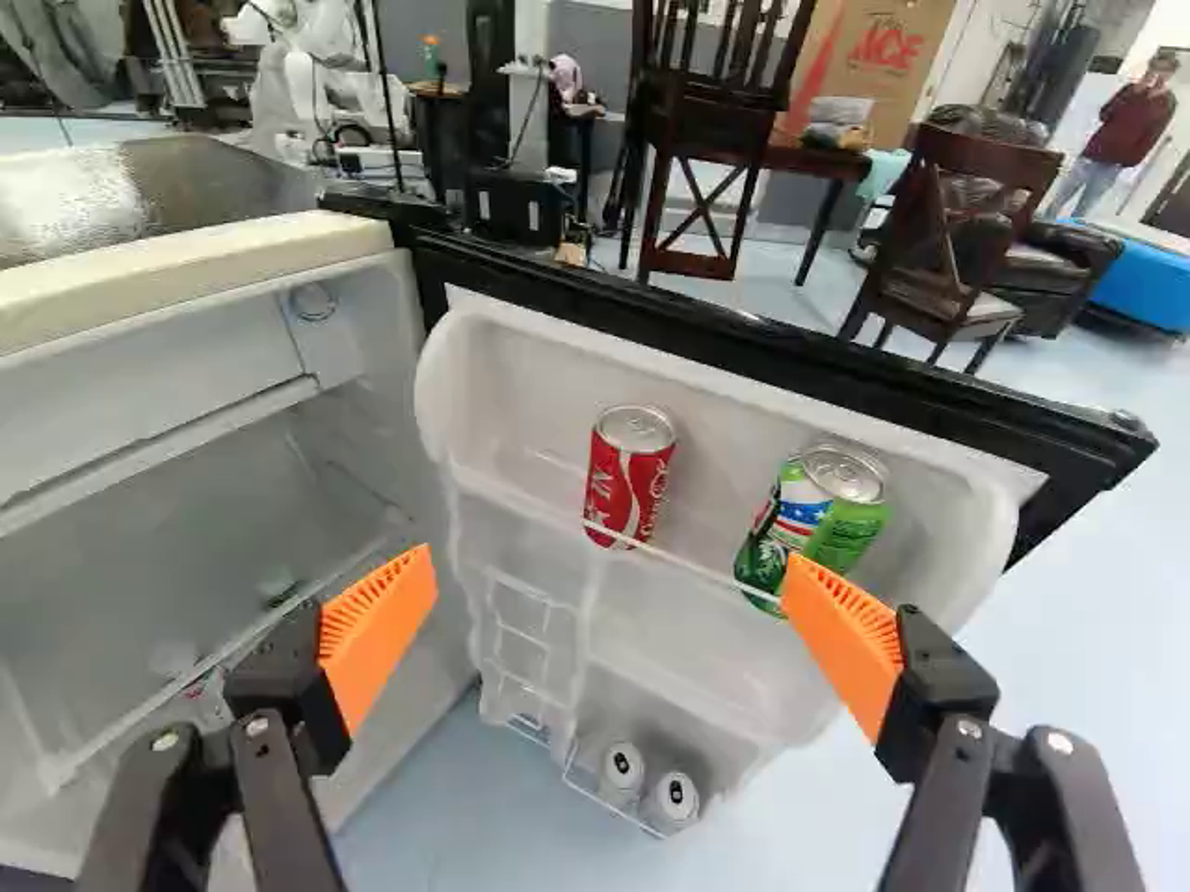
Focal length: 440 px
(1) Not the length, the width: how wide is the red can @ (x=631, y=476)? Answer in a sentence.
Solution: A gripper closing on the red can @ (x=631, y=476) needs an opening of about 52 millimeters.
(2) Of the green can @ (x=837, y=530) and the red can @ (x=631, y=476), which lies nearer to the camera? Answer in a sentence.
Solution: Comparing the green can @ (x=837, y=530) and the red can @ (x=631, y=476), the smaller distance from the camera belongs to the green can.
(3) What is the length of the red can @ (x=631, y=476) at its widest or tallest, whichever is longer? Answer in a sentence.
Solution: The overall length of the red can @ (x=631, y=476) works out to 93 millimeters.
